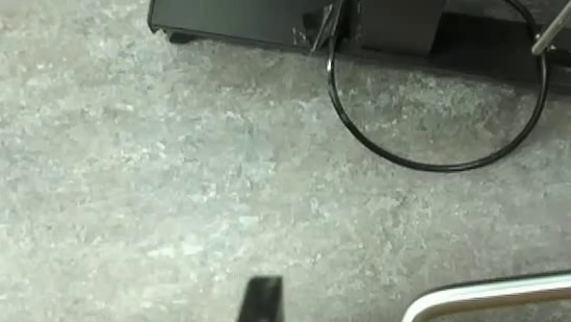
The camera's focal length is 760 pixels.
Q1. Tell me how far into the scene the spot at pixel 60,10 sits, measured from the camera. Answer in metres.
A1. It's about 1.079 metres away.

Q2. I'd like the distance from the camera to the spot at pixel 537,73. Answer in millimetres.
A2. The camera is 914 millimetres from the spot at pixel 537,73.

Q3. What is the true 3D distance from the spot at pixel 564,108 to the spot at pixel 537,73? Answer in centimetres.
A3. Roughly 7.1 centimetres in a straight line.

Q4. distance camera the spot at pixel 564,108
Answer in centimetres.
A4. Roughly 94.8 centimetres.

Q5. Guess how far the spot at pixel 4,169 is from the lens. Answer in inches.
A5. I'd say 41.6 inches.

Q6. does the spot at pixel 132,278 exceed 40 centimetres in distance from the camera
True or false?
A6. true

